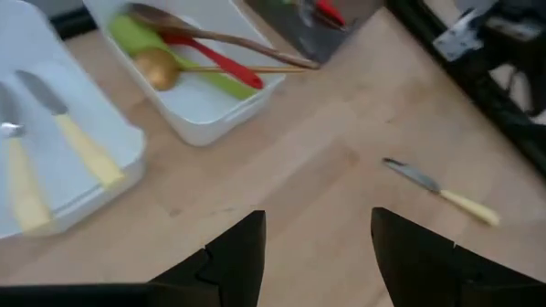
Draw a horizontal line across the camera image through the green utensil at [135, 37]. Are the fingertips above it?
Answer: no
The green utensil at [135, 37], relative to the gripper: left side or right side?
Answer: left
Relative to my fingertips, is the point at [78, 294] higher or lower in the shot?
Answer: lower
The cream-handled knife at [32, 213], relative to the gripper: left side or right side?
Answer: left
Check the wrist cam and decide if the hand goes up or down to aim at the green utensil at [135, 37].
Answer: up
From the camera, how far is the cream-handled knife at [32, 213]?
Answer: 21.4 cm
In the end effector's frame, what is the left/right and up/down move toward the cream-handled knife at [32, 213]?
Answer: left by 19.8 cm, down by 4.9 cm
